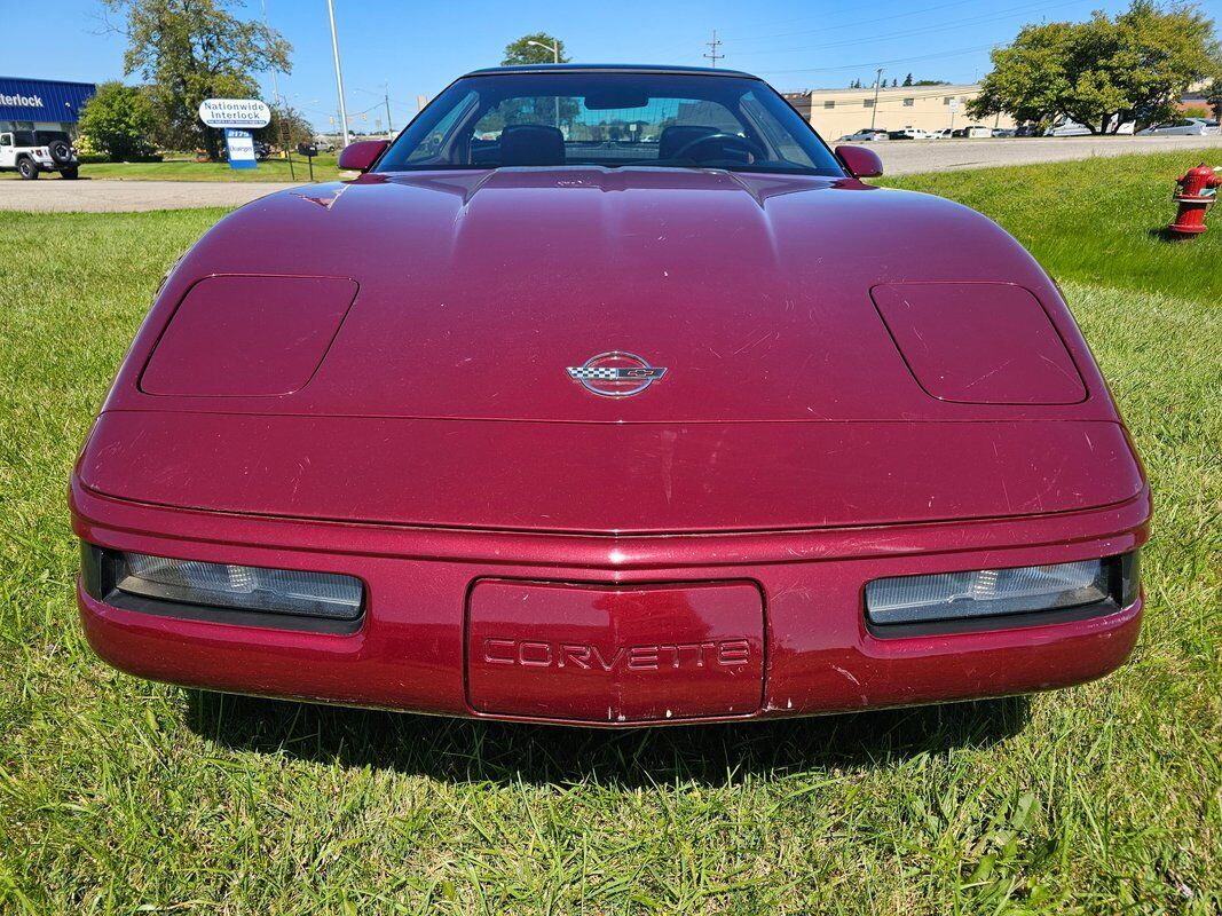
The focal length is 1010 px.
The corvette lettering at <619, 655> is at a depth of 1.58 m.
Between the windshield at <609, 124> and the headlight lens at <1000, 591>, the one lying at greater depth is the windshield.
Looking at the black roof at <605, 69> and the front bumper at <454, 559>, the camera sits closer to the front bumper.
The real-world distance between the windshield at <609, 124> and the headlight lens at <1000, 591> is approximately 2.23 m.
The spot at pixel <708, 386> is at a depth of 1.73 m.
